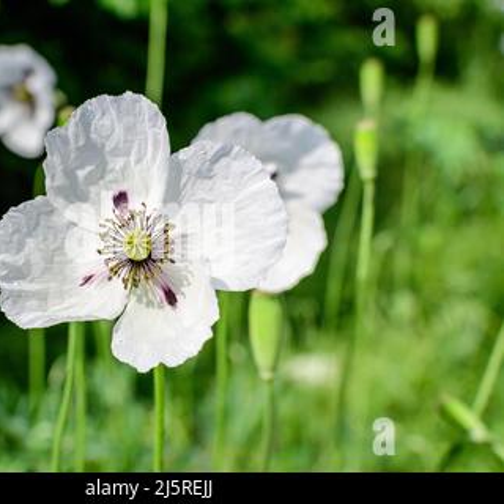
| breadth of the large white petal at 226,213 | 0.04 m |
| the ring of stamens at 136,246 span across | 0.02 m |
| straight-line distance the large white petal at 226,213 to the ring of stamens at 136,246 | 0.02 m |
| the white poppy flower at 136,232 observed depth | 0.36 m |
